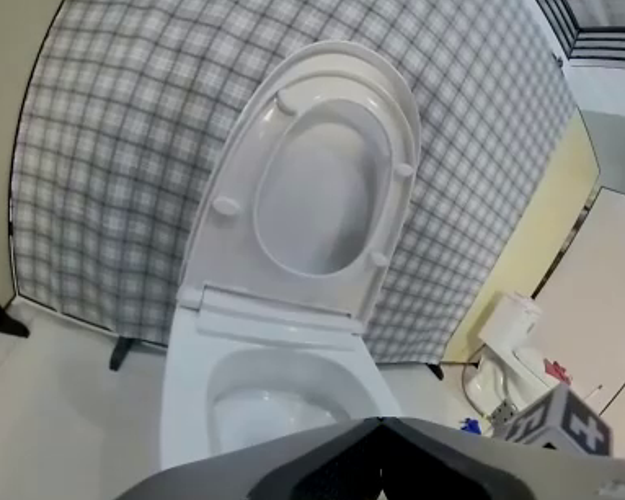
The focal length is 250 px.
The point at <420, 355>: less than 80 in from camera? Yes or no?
Yes
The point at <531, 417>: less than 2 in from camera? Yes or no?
No
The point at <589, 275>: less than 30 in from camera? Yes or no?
No
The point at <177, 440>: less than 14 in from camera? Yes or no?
Yes
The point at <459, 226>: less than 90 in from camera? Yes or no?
Yes
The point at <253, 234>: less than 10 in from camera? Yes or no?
No
